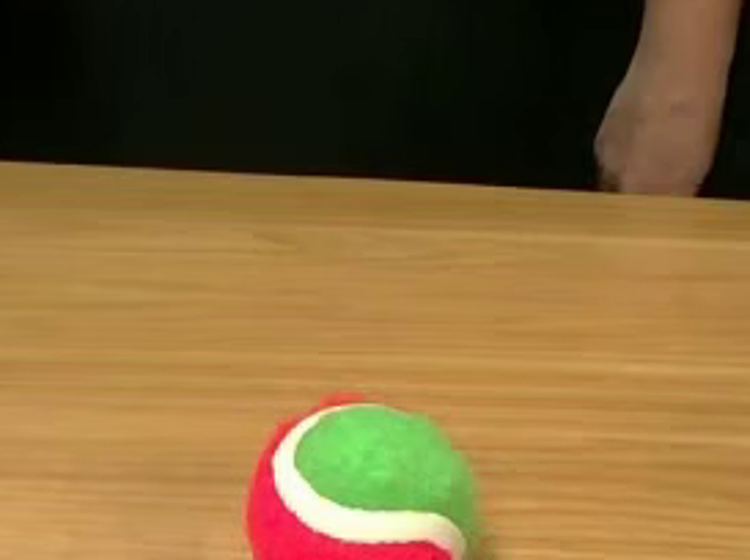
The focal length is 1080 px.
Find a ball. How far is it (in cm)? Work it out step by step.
Location: (361, 500)
Edge pixels: (251, 487), (474, 547)
Size in pixels = sqrt((474 - 251)^2 + (547 - 487)^2) = 231 px
Actual size: about 6.3 cm
Depth = focal length * actual size / size in pixels = 1080 * 6.3 / 231 = 29.5 cm
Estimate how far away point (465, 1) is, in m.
0.669
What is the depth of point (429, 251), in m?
0.533
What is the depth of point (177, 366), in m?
0.432
